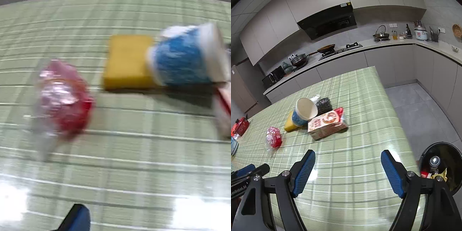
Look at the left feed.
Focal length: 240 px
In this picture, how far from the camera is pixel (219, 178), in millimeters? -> 212 millimeters
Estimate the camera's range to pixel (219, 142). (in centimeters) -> 23.9 centimeters
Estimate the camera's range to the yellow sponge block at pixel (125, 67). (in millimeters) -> 294 millimeters
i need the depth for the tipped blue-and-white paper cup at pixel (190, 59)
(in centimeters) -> 24.0 centimeters
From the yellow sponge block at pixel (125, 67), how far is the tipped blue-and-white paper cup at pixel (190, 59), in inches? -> 3.3 inches
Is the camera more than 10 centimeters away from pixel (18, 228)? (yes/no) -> Yes
